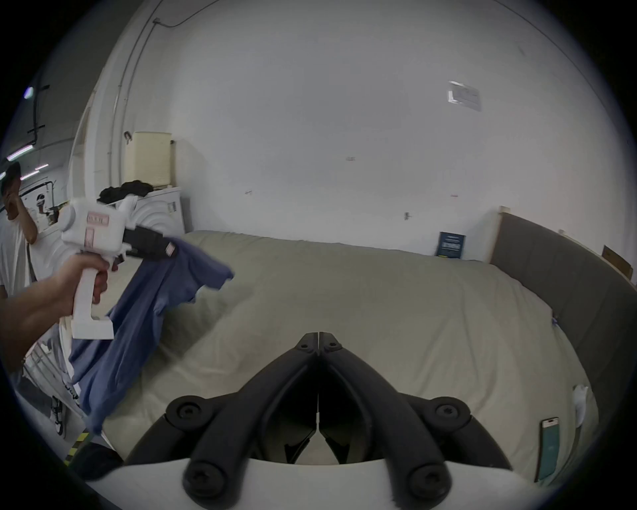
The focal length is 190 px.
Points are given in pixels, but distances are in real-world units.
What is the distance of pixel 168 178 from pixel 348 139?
1.461 metres

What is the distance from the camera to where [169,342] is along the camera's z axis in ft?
1.075

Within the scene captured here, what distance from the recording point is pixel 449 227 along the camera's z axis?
0.928 m

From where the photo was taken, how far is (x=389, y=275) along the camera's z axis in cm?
70.8

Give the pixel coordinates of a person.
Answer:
[14, 235]

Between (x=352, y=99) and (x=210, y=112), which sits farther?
(x=210, y=112)

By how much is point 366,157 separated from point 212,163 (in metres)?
1.093

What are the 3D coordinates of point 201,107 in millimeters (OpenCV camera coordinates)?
(-934, -1179, 998)

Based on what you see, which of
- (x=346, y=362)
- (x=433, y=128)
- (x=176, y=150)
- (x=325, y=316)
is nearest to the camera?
(x=346, y=362)

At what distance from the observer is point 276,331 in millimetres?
419

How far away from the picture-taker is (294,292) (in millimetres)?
581

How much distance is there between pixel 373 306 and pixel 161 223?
1.438 m

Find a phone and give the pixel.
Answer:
[547, 449]

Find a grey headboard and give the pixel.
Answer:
(568, 275)

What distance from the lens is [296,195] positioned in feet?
3.598

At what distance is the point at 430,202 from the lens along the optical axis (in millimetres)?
914

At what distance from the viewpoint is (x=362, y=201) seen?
3.329 ft

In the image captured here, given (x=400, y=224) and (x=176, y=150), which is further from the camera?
(x=176, y=150)

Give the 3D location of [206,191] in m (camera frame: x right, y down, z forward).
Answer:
(-0.870, -0.500, 1.248)

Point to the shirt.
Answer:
[151, 304]

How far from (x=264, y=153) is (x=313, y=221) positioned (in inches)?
21.23
